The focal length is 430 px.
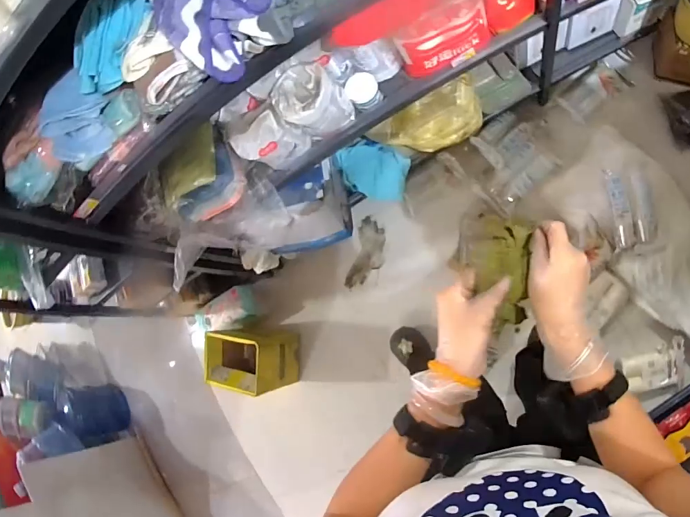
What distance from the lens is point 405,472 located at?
0.392 meters

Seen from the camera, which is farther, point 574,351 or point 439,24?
point 439,24

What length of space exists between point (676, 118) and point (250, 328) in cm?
173.0

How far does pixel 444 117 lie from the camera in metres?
1.172

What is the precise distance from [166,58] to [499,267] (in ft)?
2.062

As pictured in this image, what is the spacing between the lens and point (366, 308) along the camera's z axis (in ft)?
4.994

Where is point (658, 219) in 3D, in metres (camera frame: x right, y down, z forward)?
(0.936, -0.104, 1.023)

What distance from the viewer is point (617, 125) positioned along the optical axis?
1.121 metres

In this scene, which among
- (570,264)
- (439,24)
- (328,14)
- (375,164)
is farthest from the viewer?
(375,164)

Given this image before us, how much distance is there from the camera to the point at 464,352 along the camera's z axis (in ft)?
1.279

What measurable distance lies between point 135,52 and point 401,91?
64.5 cm

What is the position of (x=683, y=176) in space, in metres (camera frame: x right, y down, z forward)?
(1.100, -0.258, 1.054)

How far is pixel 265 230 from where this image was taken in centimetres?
110.7

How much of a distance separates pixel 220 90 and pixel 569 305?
0.690m

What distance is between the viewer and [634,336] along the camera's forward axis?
1155 millimetres

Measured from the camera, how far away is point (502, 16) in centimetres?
83.6

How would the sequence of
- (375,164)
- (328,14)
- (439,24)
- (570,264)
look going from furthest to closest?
(375,164) → (439,24) → (328,14) → (570,264)

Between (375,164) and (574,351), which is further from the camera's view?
(375,164)

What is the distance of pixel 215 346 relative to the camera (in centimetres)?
140.5

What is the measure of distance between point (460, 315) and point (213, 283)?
52.34 inches

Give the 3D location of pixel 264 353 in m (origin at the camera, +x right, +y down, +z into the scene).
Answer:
(-0.275, 0.313, 1.378)

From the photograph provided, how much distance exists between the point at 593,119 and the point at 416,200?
670 millimetres
